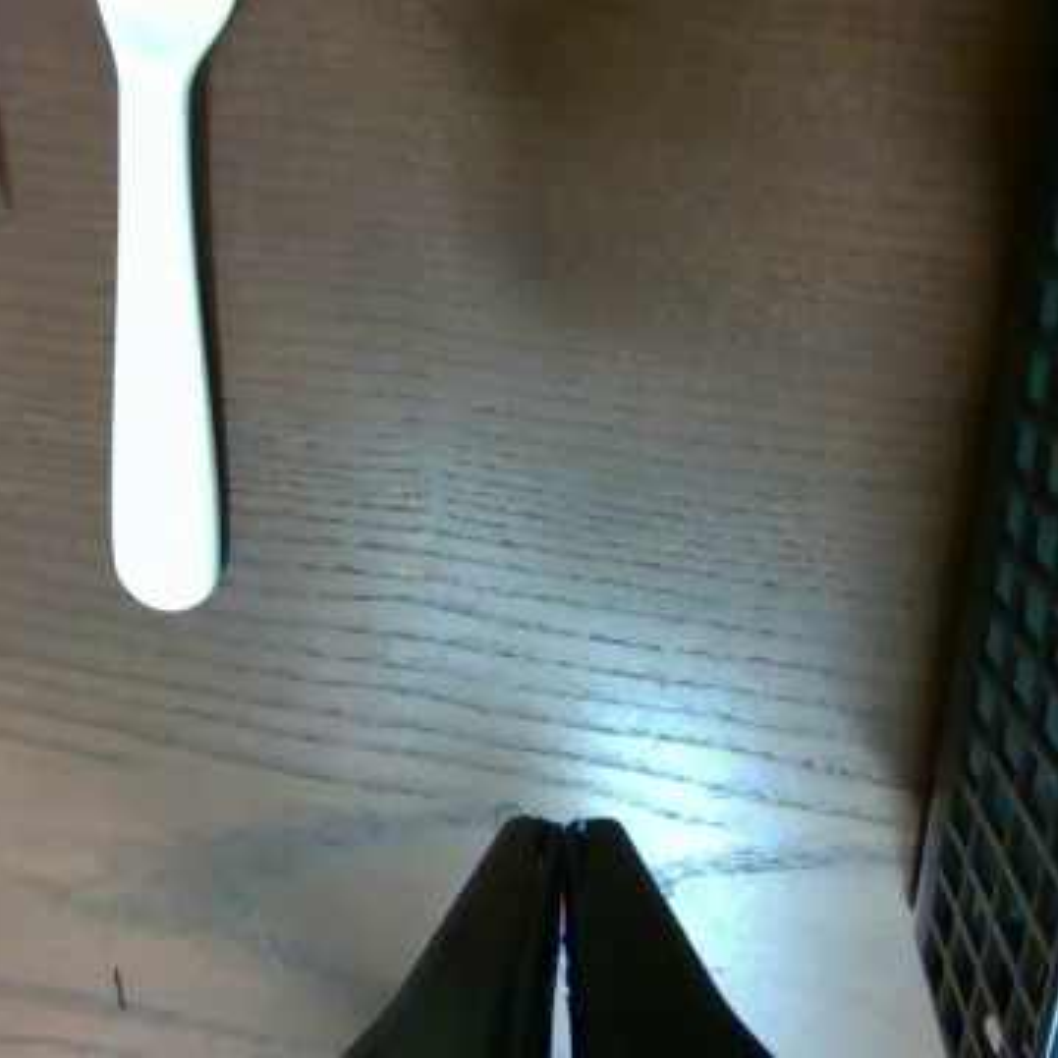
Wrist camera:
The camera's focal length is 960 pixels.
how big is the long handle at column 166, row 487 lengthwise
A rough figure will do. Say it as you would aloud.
ten centimetres
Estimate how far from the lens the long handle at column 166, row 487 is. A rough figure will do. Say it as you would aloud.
nineteen centimetres
